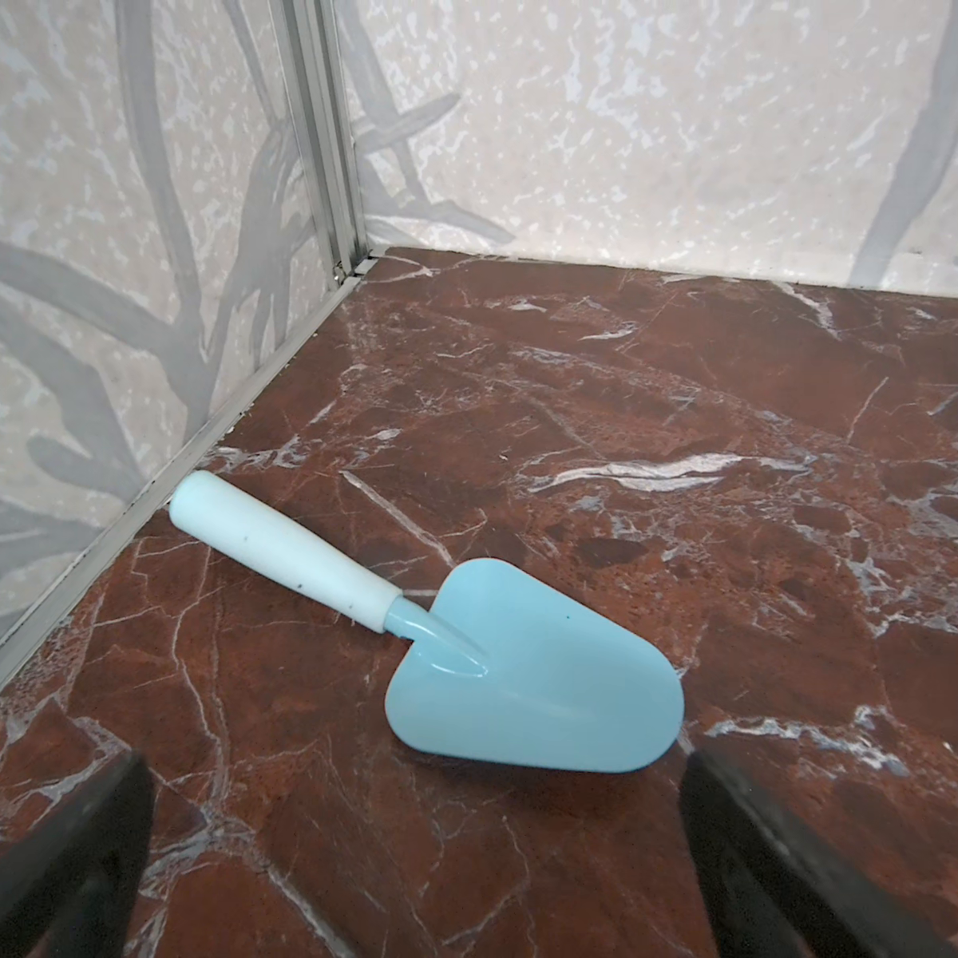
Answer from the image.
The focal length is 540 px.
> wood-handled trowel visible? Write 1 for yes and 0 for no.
0
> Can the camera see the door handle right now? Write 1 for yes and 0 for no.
0
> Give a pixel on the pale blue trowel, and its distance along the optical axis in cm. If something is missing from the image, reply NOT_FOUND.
(534, 688), 17.8 cm
